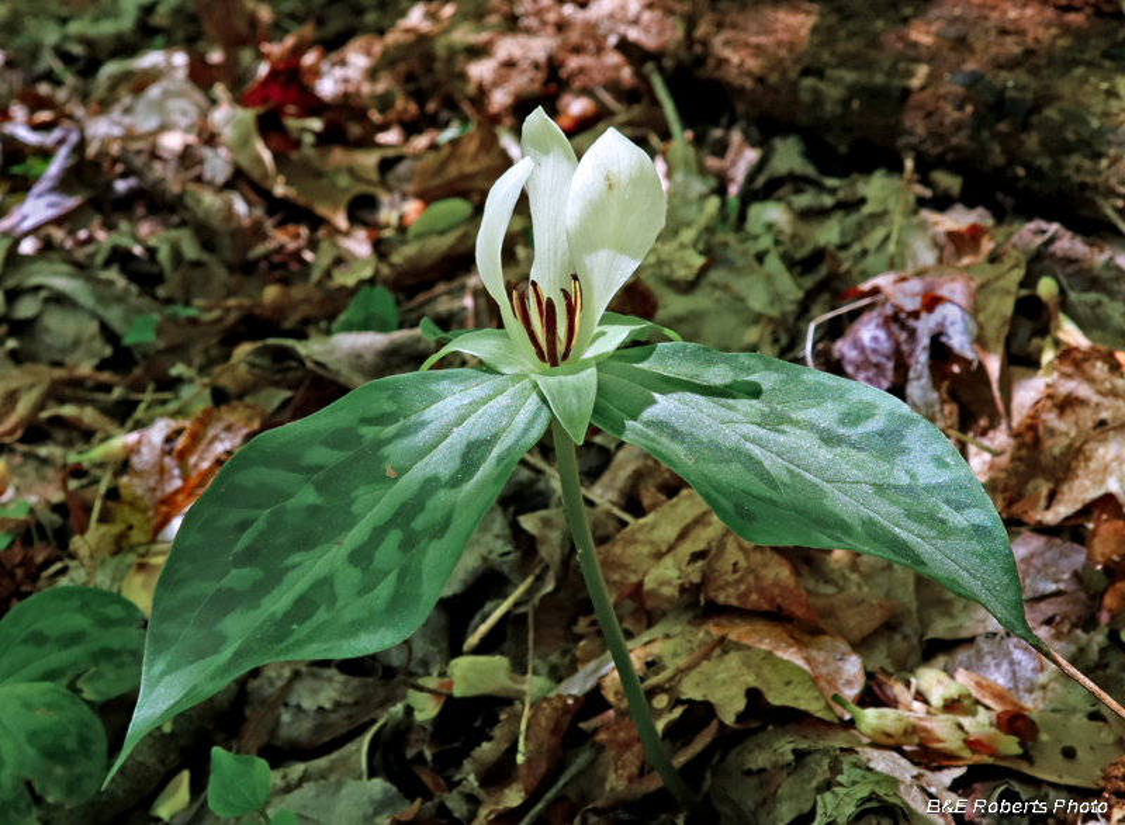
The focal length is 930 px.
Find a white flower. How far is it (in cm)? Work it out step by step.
Location: (570, 238)
Opposite edges: (533, 370), (606, 131)
Span in the image = sqrt((606 - 533)**2 + (370 - 131)**2) = 250 px
Real span ~ 5.5 cm
Distance from the camera = focal length * real span / span in the image = 930 * 5.5 / 250 = 20.5 cm
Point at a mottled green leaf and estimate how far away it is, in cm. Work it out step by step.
Location: (813, 463)
Opposite edges: (602, 366), (1011, 560)
Span in the image = sqrt((1011 - 602)**2 + (560 - 366)**2) = 453 px
Real span ~ 9.2 cm
Distance from the camera = focal length * real span / span in the image = 930 * 9.2 / 453 = 18.9 cm
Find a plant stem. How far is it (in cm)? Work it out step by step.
Location: (611, 619)
Opposite edges: (551, 422), (686, 810)
Span in the image = sqrt((686 - 551)**2 + (810 - 422)**2) = 411 px
Real span ~ 9.5 cm
Distance from the camera = focal length * real span / span in the image = 930 * 9.5 / 411 = 21.5 cm
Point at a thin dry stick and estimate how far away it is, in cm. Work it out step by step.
Location: (528, 690)
Opposite edges: (521, 763), (533, 610)
Span in the image = sqrt((533 - 521)**2 + (763 - 610)**2) = 153 px
Real span ~ 4.3 cm
Distance from the camera = focal length * real span / span in the image = 930 * 4.3 / 153 = 26.1 cm
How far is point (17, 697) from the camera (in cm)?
25.1
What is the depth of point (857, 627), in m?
0.266
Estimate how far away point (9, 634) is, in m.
0.259
